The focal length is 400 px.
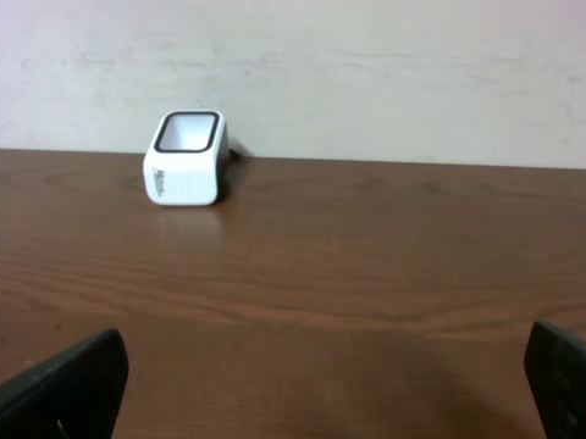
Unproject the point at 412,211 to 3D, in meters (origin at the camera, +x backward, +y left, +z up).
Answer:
(-0.459, -0.141, 0.009)

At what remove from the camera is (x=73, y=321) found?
13.24 inches

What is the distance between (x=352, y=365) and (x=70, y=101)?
1.915 feet

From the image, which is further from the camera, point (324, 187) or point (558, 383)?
point (324, 187)

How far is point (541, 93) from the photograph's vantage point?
49.9 centimetres

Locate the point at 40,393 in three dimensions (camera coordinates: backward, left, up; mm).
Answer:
(-71, 43, -30)

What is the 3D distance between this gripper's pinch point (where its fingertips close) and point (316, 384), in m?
0.19

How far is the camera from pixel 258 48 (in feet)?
1.75

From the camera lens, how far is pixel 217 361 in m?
0.29

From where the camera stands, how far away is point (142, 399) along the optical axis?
0.27 metres

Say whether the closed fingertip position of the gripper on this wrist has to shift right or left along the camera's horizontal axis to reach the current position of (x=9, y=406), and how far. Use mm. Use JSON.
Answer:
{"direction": "left", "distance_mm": 52}

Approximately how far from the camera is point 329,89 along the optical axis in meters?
0.55

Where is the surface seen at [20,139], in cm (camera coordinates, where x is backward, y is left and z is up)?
(-67.1, 44.3, 13.1)

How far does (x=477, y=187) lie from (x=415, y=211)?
0.369ft

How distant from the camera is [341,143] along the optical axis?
0.58m

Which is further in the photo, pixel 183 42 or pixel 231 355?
pixel 183 42

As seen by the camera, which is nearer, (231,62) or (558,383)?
(558,383)

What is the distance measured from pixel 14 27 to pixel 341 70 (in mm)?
464

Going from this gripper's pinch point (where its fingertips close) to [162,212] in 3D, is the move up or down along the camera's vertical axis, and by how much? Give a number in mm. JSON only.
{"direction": "up", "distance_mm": 43}

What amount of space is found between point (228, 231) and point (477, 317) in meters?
0.26

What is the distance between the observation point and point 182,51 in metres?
0.56

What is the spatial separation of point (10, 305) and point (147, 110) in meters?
0.35

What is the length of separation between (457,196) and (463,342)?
0.24 meters

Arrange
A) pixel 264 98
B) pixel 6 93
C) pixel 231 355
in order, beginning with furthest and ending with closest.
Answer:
pixel 6 93 → pixel 264 98 → pixel 231 355

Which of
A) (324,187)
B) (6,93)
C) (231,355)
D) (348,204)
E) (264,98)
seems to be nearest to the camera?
(231,355)

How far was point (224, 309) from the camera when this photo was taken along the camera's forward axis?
33.8 centimetres

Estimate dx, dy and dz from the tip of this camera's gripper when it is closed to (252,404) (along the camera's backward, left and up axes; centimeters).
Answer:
(-16.5, 3.3, -8.6)
